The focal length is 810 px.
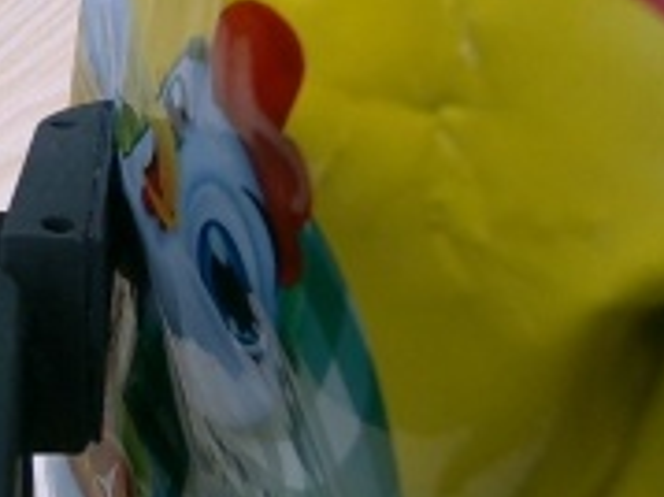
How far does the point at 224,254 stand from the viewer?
0.07m

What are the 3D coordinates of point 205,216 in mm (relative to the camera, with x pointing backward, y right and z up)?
(-71, -11, 3)

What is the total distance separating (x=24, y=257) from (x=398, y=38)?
0.138ft

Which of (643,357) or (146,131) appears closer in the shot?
(643,357)

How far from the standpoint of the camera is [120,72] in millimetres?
93

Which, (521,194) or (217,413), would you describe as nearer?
(521,194)

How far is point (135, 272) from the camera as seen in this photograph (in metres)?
0.09

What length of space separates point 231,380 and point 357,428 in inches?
0.63

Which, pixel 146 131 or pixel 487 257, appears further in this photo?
pixel 146 131

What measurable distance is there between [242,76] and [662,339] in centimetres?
3.3

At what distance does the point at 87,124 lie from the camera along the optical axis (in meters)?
0.09

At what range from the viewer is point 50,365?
7.7cm

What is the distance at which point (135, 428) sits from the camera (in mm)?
95

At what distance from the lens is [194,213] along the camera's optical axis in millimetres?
73

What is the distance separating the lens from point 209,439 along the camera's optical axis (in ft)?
0.26

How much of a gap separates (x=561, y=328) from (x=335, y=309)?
0.02 m

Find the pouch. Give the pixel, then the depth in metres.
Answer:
(536, 216), 0.050 metres

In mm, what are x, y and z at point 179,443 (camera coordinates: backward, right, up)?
(-86, -16, -21)
